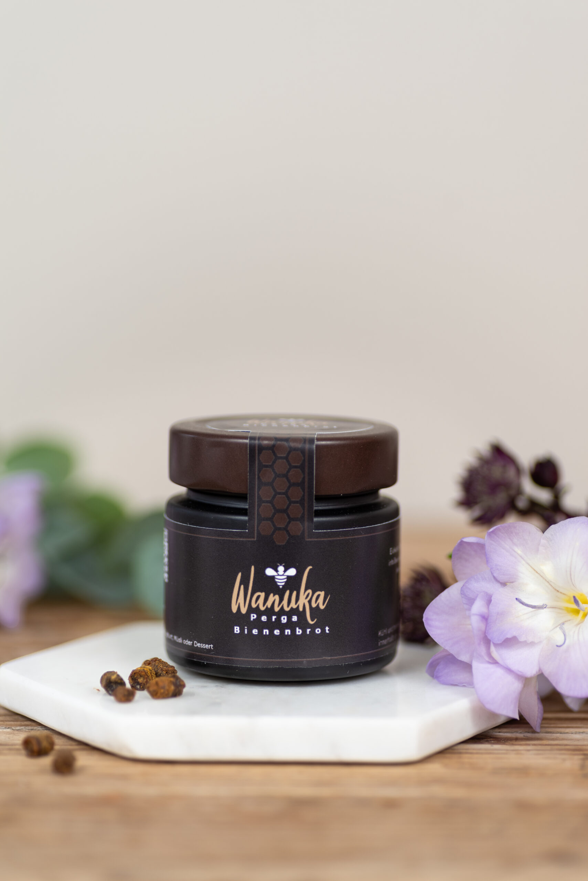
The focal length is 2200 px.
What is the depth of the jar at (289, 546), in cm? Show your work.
Edges: (295, 417), (295, 680)
Real span ≈ 7.4 cm
Span in pixels = 680 - 417 = 263 px
Depth = focal length × real span / span in pixels = 2200 × 7.4 / 263 = 61.9 cm
